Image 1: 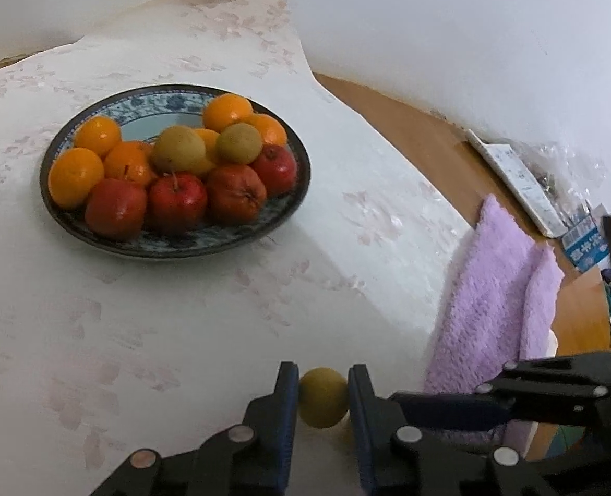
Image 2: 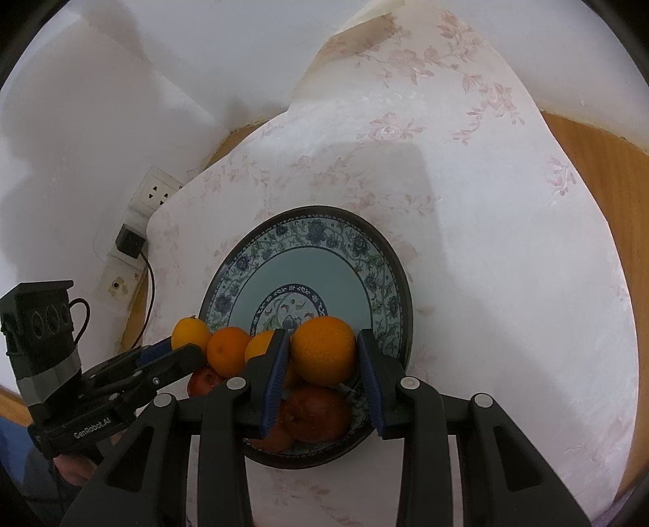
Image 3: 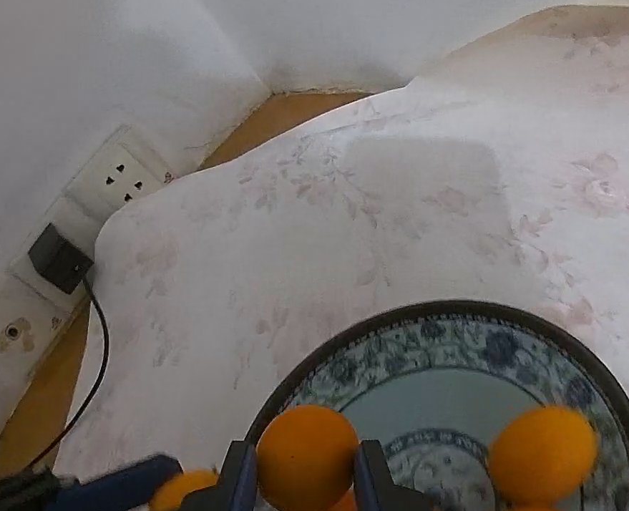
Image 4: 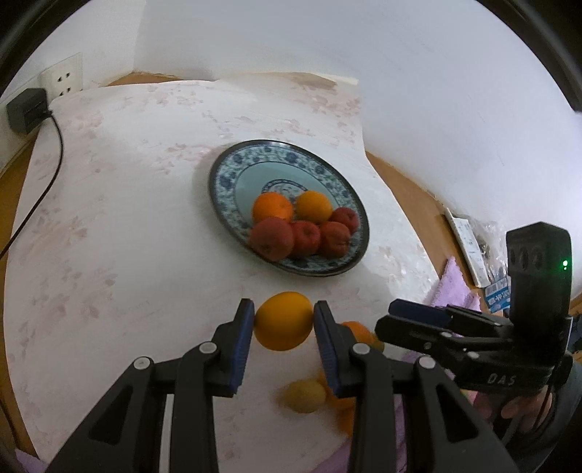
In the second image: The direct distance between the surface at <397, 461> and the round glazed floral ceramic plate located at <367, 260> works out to twelve centimetres.
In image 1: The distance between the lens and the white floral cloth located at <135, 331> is thirteen centimetres.
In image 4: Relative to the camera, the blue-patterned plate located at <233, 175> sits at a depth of twenty-one centimetres.
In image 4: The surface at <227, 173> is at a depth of twenty-one centimetres.
